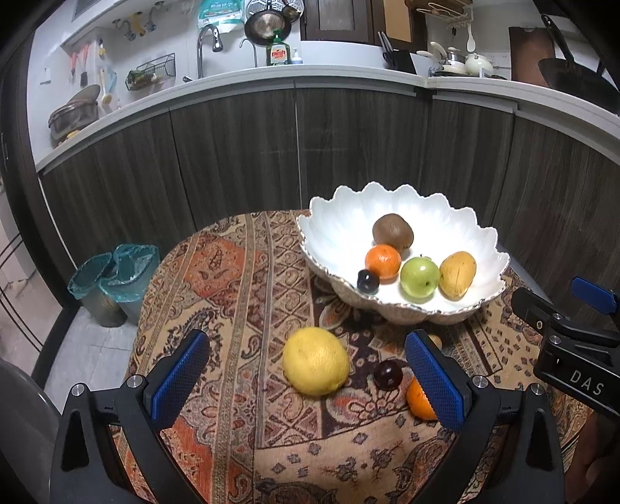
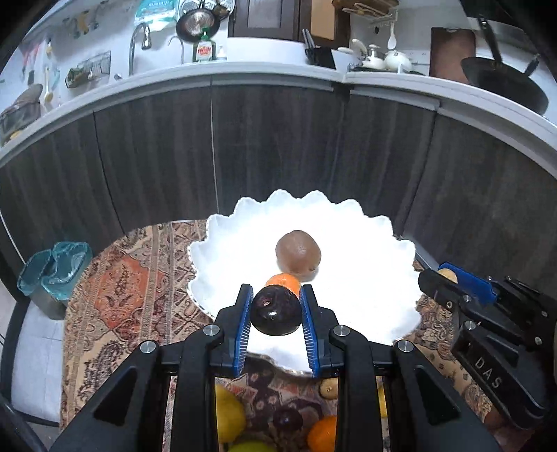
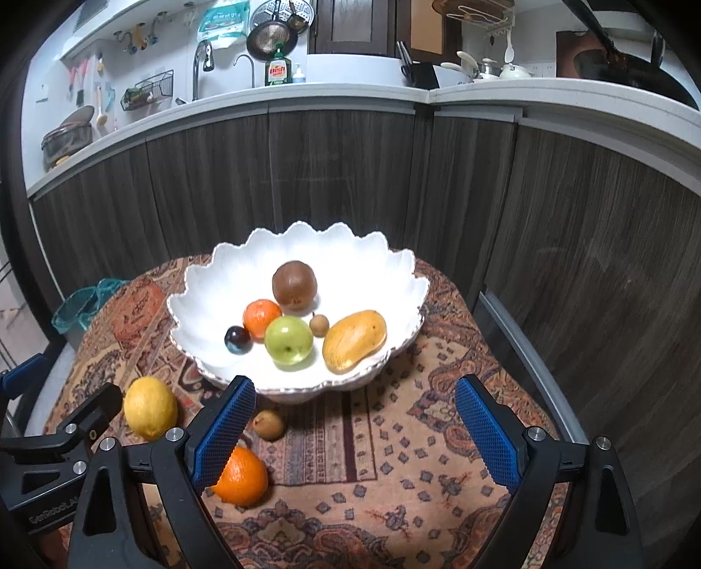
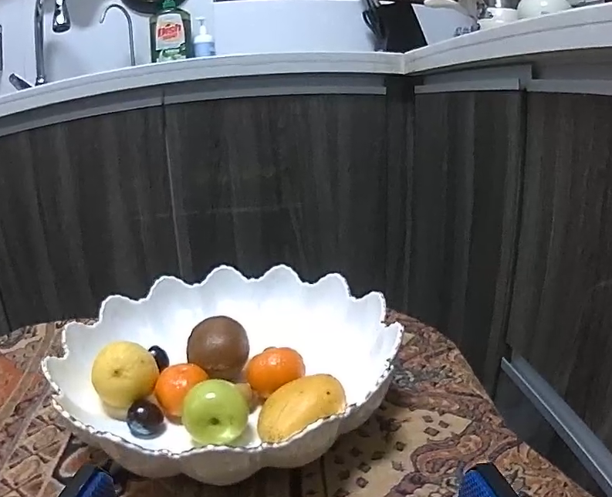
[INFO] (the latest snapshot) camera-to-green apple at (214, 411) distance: 304 mm
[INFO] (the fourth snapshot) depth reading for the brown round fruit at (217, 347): 381 mm
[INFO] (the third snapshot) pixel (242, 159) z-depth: 626 mm
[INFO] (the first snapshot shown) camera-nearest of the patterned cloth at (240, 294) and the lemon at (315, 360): the lemon
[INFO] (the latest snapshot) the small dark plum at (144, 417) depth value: 322 mm
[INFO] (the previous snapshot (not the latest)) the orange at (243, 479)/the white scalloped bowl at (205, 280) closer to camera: the orange
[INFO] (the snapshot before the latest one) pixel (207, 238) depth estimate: 751 mm
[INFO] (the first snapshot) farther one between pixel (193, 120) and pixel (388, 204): pixel (193, 120)
